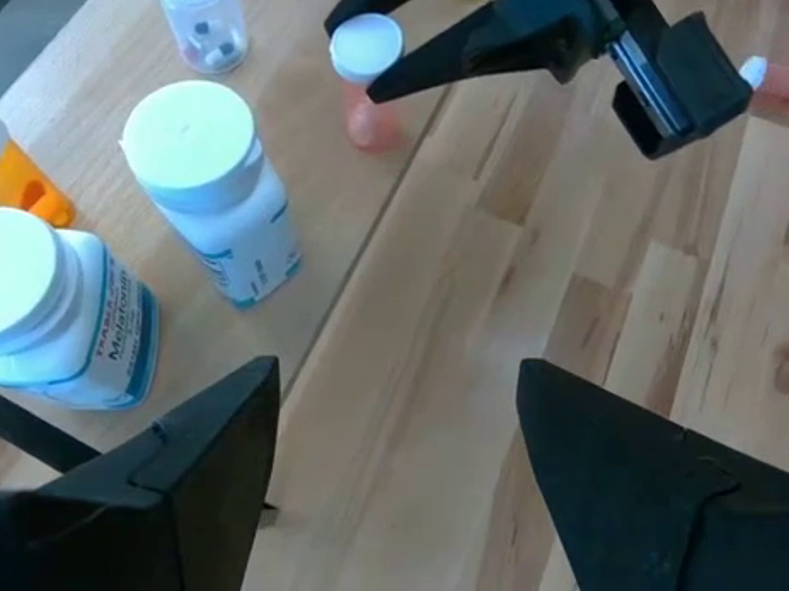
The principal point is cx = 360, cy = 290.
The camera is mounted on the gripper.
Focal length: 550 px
Question: Hey, could you tell me where the white bottle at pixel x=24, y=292 sits relative to the gripper camera? Give me x, y, z in cm, with the axes defined as x right, y down, z forward.
Answer: (-8.8, 0.1, 14.4)

